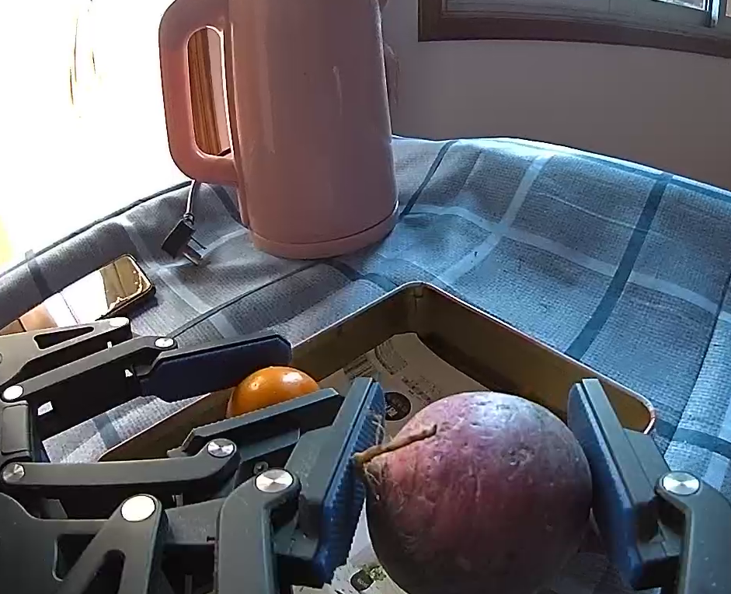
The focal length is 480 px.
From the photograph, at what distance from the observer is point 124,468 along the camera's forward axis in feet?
0.348

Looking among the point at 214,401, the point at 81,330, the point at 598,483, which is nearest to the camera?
the point at 598,483

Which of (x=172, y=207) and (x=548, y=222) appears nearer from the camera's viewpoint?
(x=548, y=222)

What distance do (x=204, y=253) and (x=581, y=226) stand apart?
0.314m

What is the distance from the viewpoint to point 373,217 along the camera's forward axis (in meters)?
0.386

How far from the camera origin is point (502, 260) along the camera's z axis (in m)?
0.341

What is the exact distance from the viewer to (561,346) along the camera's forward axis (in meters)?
0.269

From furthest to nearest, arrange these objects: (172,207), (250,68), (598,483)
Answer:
(172,207) → (250,68) → (598,483)

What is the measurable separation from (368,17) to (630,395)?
12.06 inches

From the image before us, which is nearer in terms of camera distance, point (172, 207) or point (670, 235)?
point (670, 235)

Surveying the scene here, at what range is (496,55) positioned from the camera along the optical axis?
1043mm

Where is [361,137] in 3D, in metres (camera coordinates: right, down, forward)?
(-0.006, -0.122, 0.355)

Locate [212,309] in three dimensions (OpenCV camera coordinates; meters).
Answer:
(-0.108, 0.009, 0.324)

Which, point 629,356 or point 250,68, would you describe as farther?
point 250,68

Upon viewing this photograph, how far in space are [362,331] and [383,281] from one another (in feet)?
0.293

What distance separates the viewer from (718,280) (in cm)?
26.0

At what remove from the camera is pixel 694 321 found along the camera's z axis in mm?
249

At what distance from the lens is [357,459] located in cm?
9.5

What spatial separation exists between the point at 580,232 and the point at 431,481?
0.297 m

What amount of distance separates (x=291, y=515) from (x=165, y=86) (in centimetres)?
35.4

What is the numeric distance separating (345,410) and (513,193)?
0.312 meters

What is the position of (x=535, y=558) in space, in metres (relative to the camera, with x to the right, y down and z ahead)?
(0.029, 0.050, 0.075)

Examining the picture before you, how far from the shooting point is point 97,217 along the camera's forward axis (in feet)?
1.356
